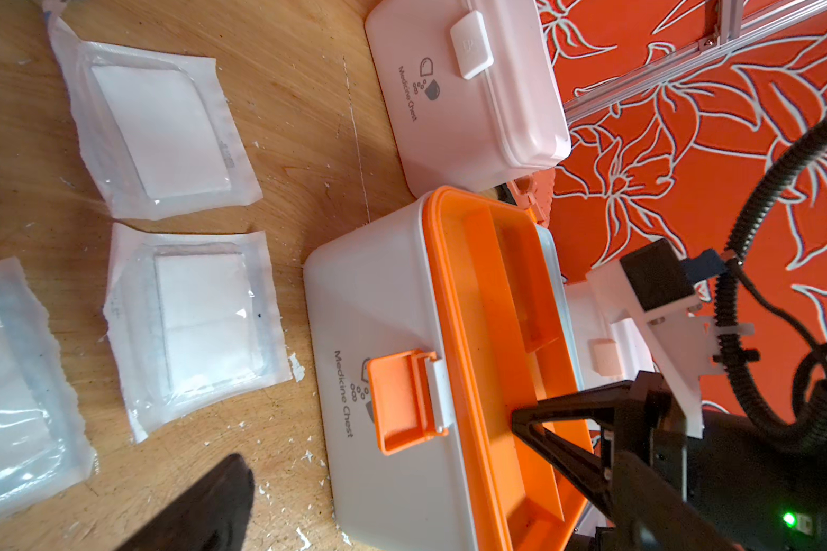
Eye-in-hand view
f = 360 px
> How far am I from the orange latch located at <397, 373>, measured at the fingertips?
A) 31.2 centimetres B) 5.1 centimetres C) 9.4 centimetres D) 17.1 centimetres
C)
